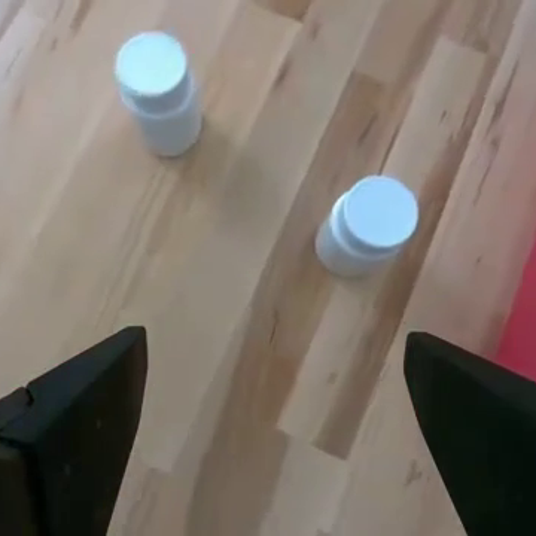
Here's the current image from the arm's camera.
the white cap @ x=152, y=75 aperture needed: 0.036 m
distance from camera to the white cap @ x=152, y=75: 0.237 m
